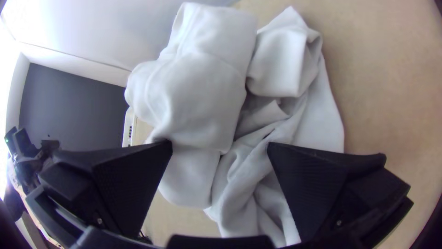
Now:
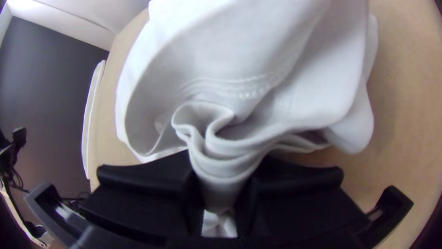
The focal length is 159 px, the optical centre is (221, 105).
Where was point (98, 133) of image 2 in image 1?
hidden
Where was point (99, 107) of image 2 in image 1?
hidden
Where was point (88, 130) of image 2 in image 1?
hidden
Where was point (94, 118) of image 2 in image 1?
hidden
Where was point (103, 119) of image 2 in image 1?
hidden
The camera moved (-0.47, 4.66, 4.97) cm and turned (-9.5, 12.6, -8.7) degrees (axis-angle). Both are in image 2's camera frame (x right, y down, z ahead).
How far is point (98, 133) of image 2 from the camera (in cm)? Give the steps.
Match in image 1: hidden, so can't triangulate
Depth by eye ≈ 32.2 cm
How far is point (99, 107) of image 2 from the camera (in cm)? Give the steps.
Match in image 1: hidden, so can't triangulate
Depth by eye ≈ 34.3 cm
